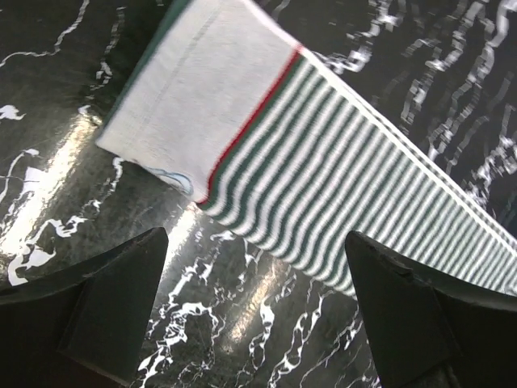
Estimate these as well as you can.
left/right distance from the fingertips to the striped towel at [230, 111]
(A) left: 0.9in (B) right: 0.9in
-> (A)
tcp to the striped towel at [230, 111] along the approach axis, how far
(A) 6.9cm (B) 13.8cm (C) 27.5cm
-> (B)
